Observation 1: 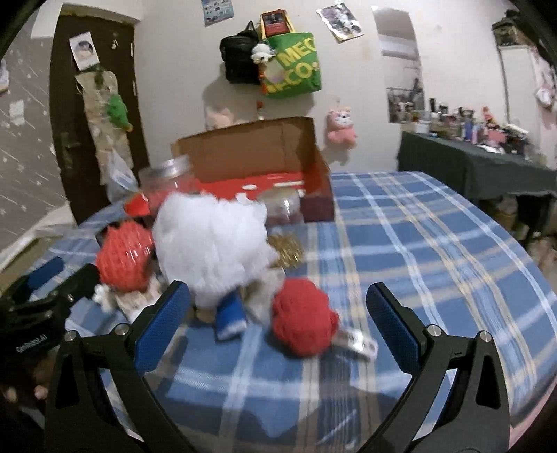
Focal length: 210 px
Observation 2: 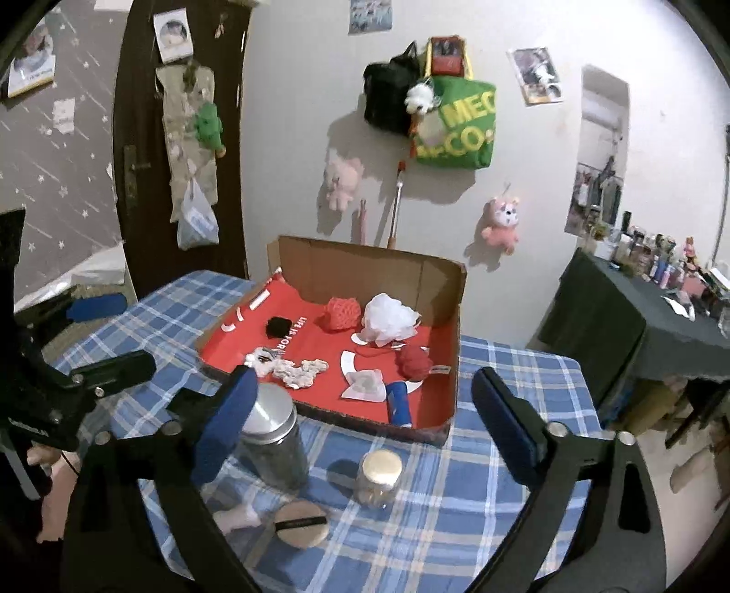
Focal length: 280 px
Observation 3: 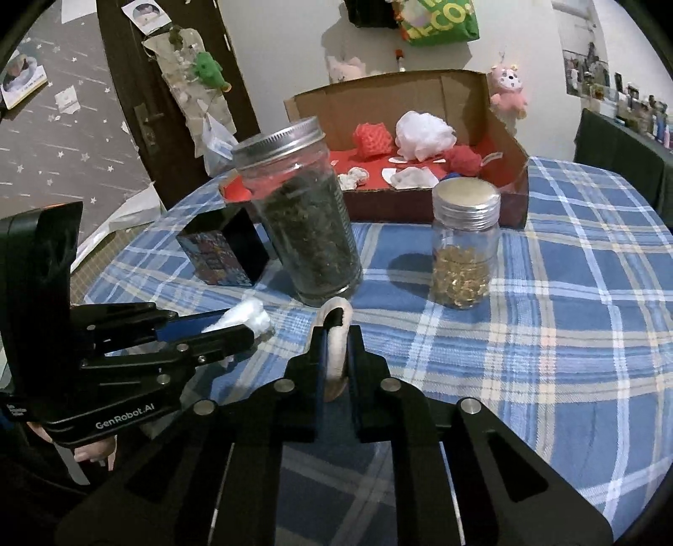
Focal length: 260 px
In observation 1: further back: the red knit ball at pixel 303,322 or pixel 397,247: pixel 397,247
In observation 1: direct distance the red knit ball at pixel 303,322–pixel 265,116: 133.2 cm
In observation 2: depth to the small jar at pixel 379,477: 20.3 cm
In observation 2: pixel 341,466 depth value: 27.8 cm
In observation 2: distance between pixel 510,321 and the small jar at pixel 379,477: 139.3 cm
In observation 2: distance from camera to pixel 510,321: 135.8 cm
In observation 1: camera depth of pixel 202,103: 122.4 cm
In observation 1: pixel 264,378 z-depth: 11.6 cm
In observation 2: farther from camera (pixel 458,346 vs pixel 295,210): pixel 295,210
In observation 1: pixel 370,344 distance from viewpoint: 11.7 cm
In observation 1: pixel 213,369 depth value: 12.4 cm
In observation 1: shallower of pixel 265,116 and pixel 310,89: pixel 310,89
